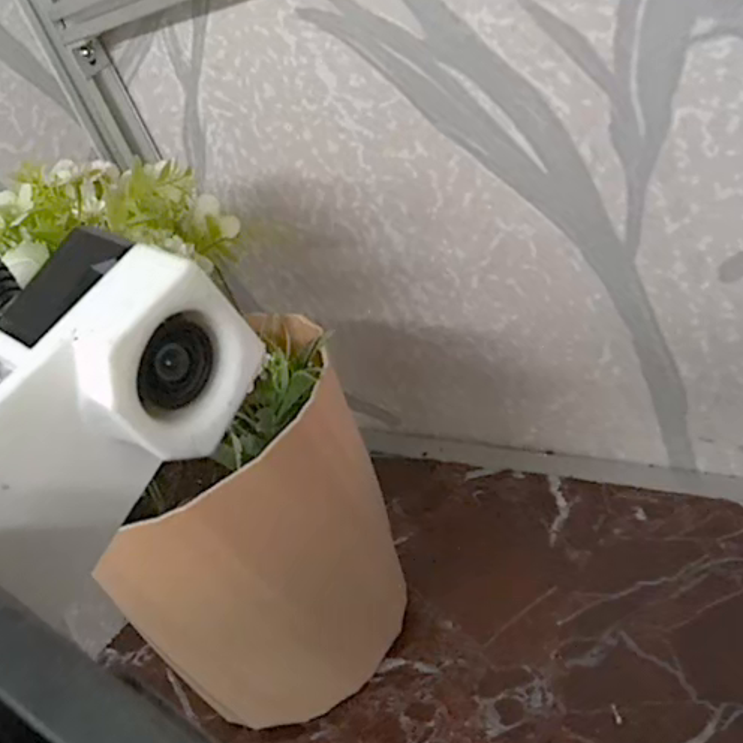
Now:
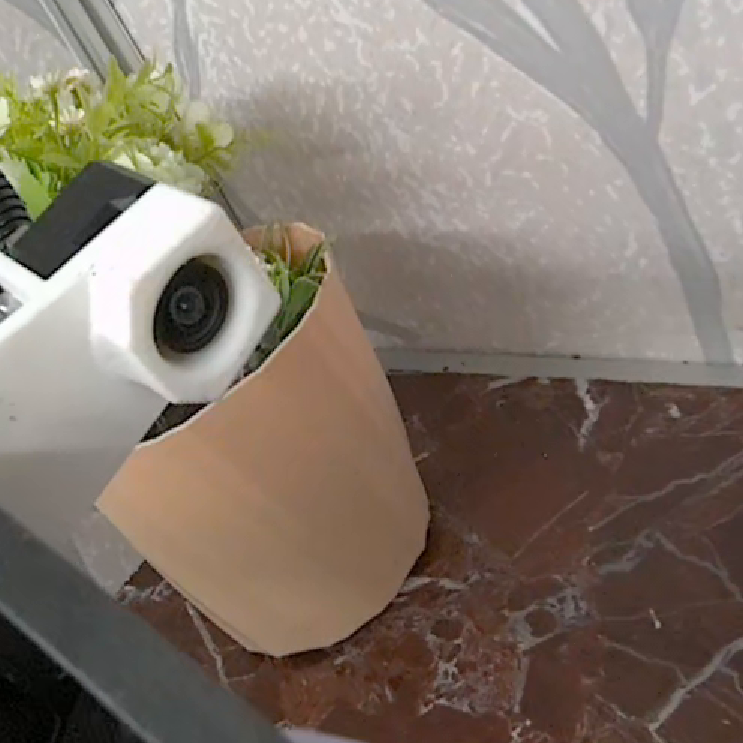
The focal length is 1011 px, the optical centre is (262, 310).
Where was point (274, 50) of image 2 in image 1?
[280, 145]
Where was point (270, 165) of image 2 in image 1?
[267, 250]
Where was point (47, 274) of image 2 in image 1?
moved
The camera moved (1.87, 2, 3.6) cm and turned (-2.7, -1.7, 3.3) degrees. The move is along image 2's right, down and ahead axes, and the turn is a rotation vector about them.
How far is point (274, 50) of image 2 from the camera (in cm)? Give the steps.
Match in image 1: (280, 145)
Lens distortion: small, but non-square pixels can throw off triangulation
Depth by eye: about 71.3 cm
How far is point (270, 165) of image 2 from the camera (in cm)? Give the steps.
Match in image 1: (267, 250)
Lens distortion: small, but non-square pixels can throw off triangulation
Depth by eye: about 79.6 cm
